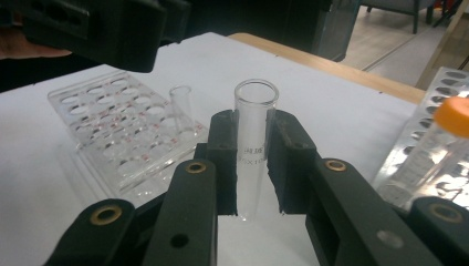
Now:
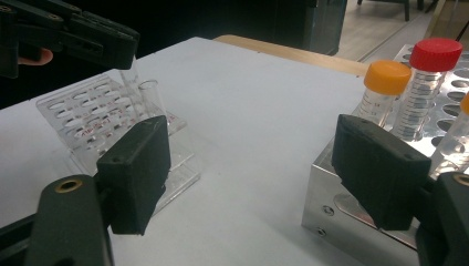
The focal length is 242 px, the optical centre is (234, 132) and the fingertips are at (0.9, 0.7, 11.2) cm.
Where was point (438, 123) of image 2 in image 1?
out of view
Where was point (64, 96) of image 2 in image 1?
[78, 90]
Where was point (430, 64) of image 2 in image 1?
out of view
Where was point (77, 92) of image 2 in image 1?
[92, 86]
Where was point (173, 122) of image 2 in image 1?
[200, 133]
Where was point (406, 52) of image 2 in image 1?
[444, 76]
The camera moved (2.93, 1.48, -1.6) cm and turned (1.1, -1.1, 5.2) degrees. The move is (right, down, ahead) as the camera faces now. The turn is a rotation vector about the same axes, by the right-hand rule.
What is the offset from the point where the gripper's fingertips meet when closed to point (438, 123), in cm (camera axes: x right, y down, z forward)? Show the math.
Same point in image 1: out of view, so can't triangulate
Depth by eye: about 17.2 cm
Right of the camera: about 14.7 cm
Down from the camera: about -0.7 cm
From the fingertips = (right, down, depth) - fingertips = (14.7, -0.7, 17.2) - (0.9, 0.7, 11.2) = (13.8, -1.4, 6.0) cm
Is that point where the fingertips would close? no
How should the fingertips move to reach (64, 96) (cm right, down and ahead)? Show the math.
Same point in image 1: (78, 90)
Lens distortion: small
With the camera's turn undone = (78, 90) rotated by (-1.1, 1.1, -5.2) degrees = (82, 109)
Parallax in x = 82 - 64 = 18 px
Pixels from centre = 82 - 234 = -152 px
Depth = (focal length * move right - pixels from centre * move ahead) / parallax = (242 * 2.93 - (-152) * (-1.6)) / 18 = (709.06 - 243.2) / 18 = 465.86 / 18 = 25.9 cm
Right of the camera: about -18.4 cm
Down from the camera: about -3.9 cm
From the fingertips = (right, down, depth) - fingertips = (-18.4, -3.9, 25.9) - (0.9, 0.7, 11.2) = (-19.3, -4.6, 14.7) cm
Is that point where the fingertips would close? no
